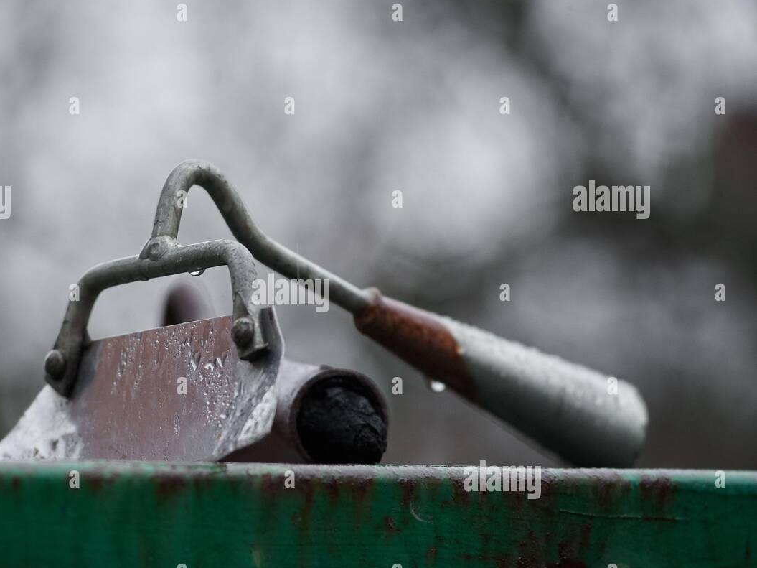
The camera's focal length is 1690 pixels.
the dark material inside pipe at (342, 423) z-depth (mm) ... 592
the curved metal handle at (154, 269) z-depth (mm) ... 653
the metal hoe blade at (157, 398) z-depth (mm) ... 632
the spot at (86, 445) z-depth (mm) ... 661
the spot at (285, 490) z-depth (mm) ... 502
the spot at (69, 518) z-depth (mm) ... 483
